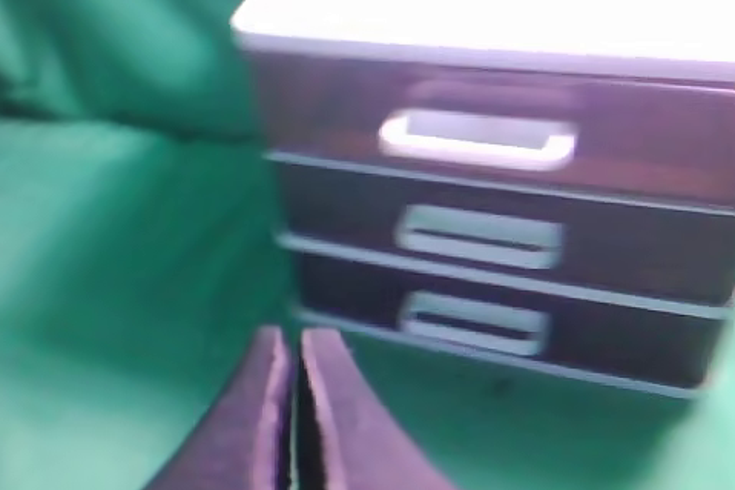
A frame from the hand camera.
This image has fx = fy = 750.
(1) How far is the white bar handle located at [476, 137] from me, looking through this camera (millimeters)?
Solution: It's about 449 millimeters away.
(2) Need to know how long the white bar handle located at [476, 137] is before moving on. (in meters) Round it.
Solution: My estimate is 0.11 meters.
